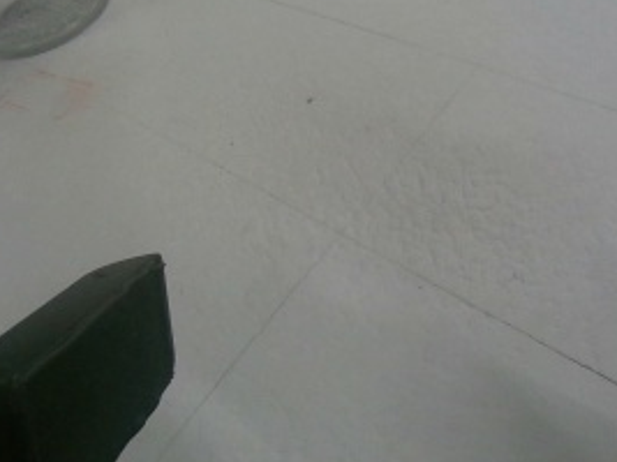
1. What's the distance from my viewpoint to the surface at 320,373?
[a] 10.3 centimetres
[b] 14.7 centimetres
b
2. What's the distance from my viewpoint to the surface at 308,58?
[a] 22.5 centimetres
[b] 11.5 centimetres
a
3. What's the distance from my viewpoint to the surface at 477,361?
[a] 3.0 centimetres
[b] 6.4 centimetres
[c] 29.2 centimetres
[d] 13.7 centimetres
d
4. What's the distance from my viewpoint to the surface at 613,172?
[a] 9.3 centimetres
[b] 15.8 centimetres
b
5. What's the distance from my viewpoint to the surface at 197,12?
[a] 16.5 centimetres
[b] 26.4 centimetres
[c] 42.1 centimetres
b
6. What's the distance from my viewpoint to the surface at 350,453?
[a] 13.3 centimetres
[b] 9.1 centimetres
a
